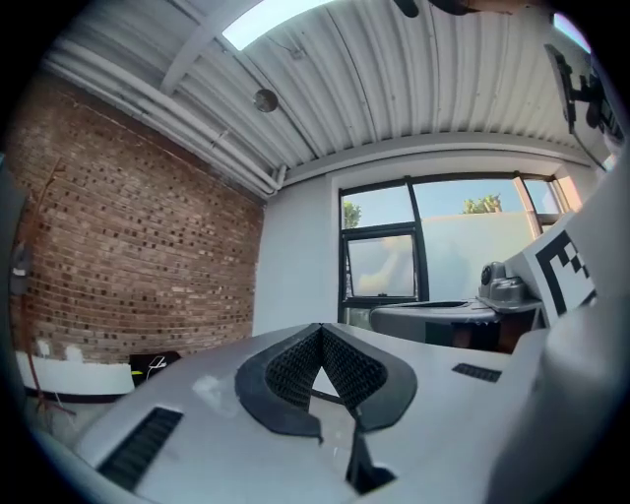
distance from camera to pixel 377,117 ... 117 cm
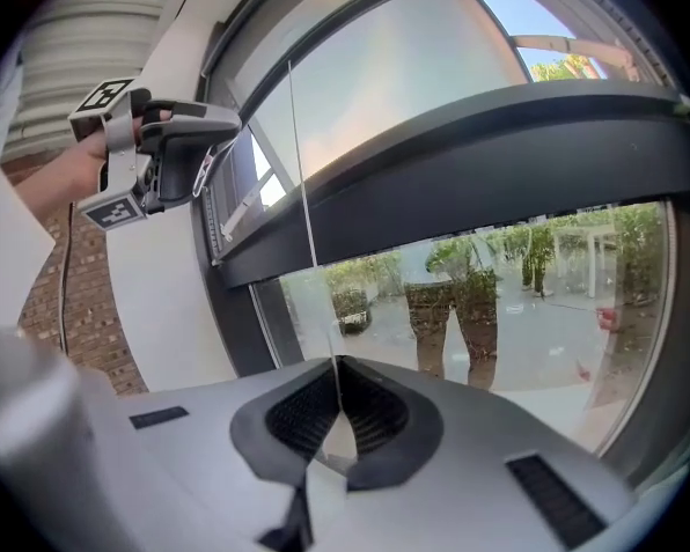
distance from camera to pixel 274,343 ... 52 cm
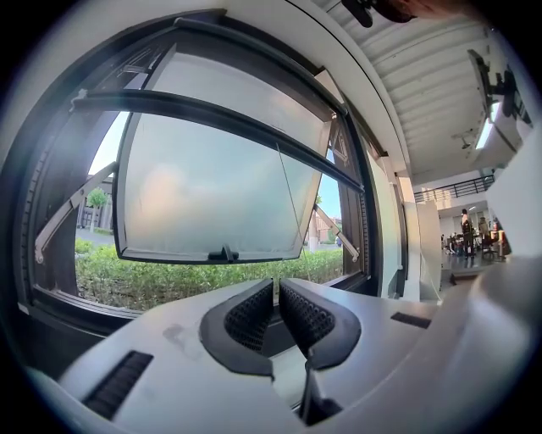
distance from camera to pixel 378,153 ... 174 cm
